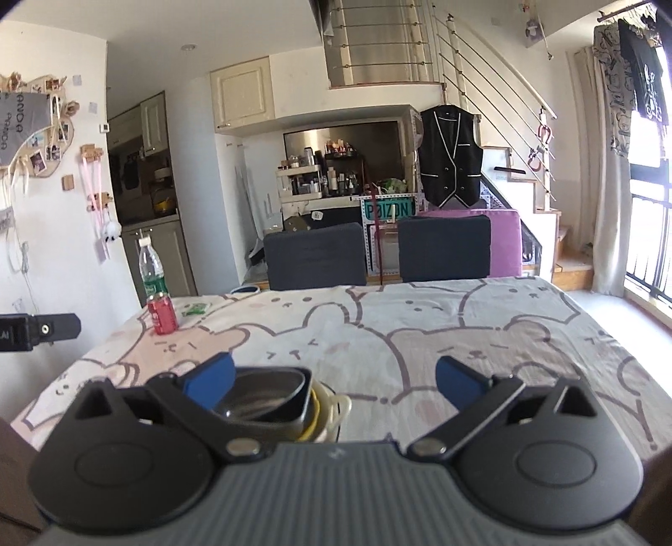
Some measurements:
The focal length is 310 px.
Q: depth from camera for the point at 565,135
(1) 4.38 m
(2) 9.01 m
(3) 18.54 m
(4) 2.13 m
A: 4
Q: In this picture, how far from the camera is the point at 270,397?
(1) 0.63 m
(2) 1.13 m
(3) 0.35 m
(4) 2.03 m
A: 3
Q: What is the depth value of the point at 533,274?
(1) 2.24 m
(2) 0.53 m
(3) 4.61 m
(4) 1.09 m
A: 1
Q: The point at 114,355 from the point at 270,397, distance?
(1) 0.52 m
(2) 0.32 m
A: 1
Q: what is distance between the point at 565,135 and the point at 550,233
(1) 1.12 m
(2) 0.79 m
A: 1
Q: Depth to the point at 550,233, please.
(1) 2.07 m
(2) 0.60 m
(3) 3.86 m
(4) 1.11 m
A: 1
Q: What's the depth to the point at 351,373?
(1) 0.31 m
(2) 0.50 m
A: 2
